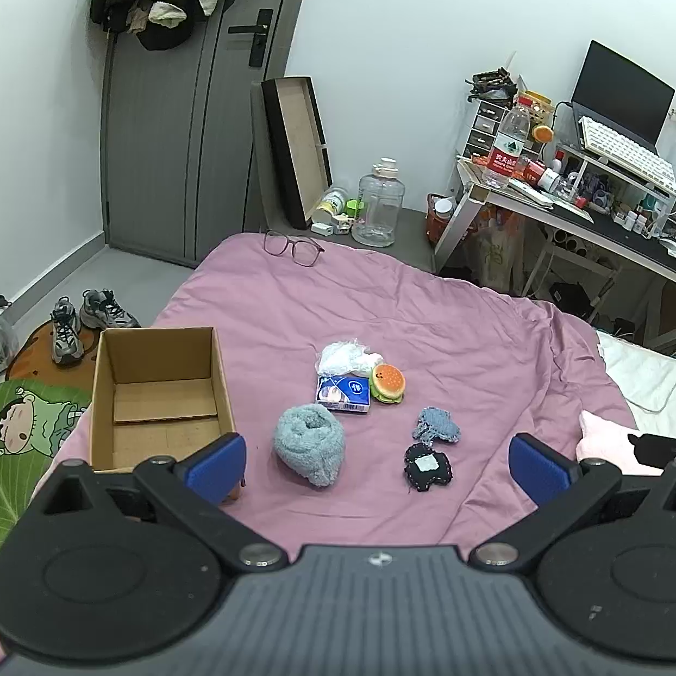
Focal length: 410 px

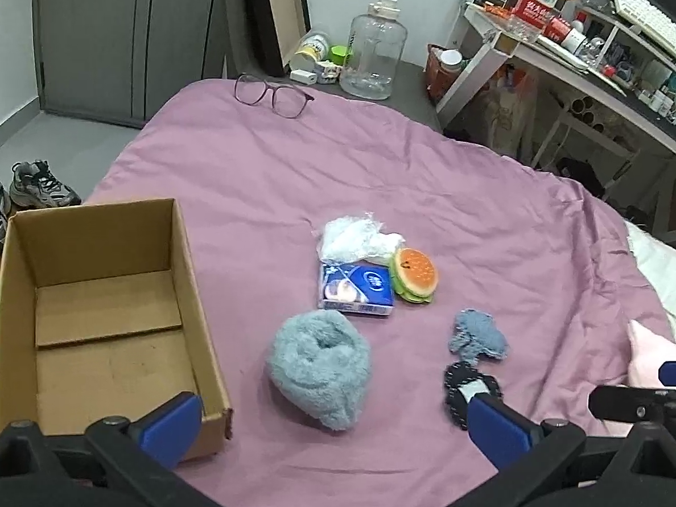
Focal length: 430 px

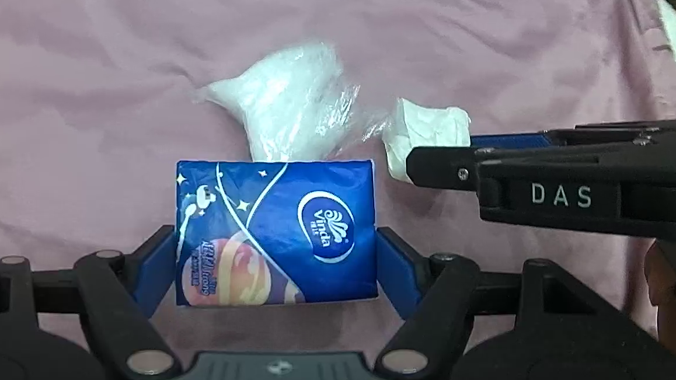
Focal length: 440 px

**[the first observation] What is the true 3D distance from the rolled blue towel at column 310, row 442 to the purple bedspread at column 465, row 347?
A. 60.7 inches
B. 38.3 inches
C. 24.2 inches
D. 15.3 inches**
D

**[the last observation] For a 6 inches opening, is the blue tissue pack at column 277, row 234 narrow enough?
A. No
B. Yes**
B

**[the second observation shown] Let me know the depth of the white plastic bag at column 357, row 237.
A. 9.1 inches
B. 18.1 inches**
B

